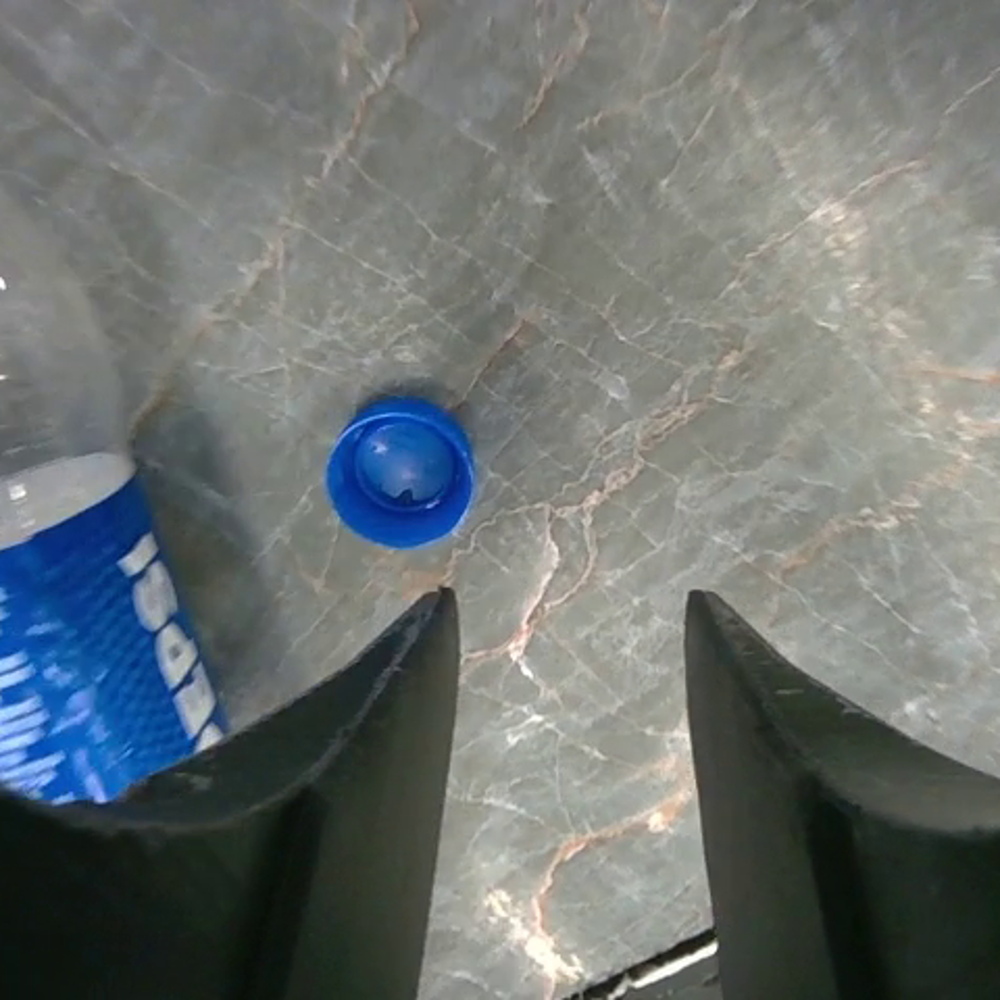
Q: Can you estimate how wide the blue cap near (401, 478) actually is in inches? Format: JSON
A: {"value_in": 1.2}
